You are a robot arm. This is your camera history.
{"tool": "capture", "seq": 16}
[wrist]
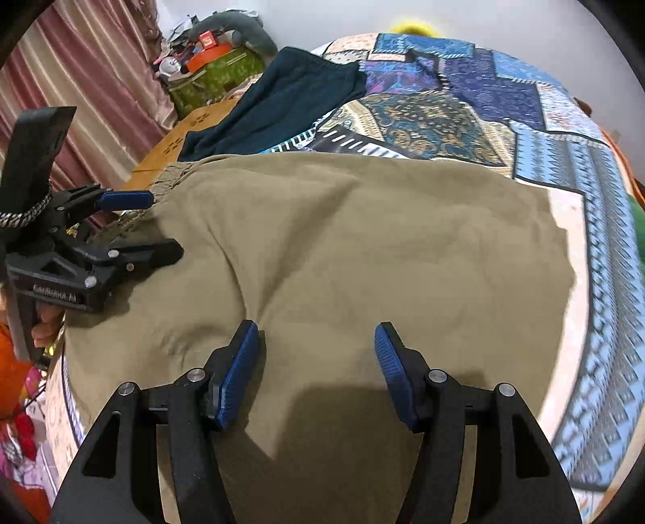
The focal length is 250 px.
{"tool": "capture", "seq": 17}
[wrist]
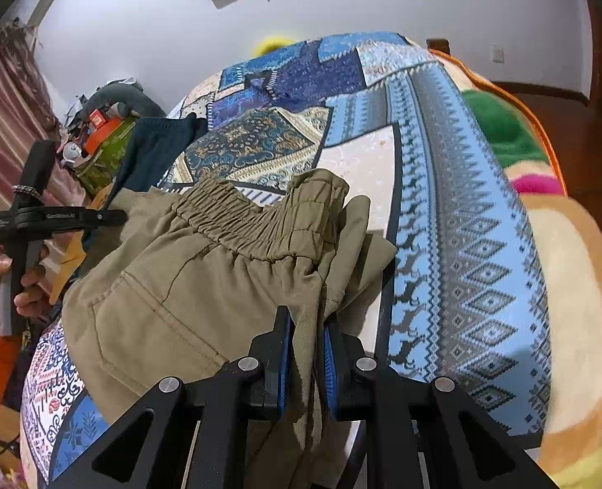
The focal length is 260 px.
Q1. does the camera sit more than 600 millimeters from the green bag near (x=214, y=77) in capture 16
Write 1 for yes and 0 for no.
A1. 1

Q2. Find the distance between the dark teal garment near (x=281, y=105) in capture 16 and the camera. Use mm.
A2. 346

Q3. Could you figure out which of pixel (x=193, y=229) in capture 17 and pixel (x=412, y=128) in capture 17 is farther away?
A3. pixel (x=412, y=128) in capture 17

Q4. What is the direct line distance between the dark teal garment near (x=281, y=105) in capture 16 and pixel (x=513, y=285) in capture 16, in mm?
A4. 401

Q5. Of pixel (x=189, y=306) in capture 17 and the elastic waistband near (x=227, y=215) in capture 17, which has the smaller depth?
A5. pixel (x=189, y=306) in capture 17

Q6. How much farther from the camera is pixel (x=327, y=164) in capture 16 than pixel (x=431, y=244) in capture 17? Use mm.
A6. 65

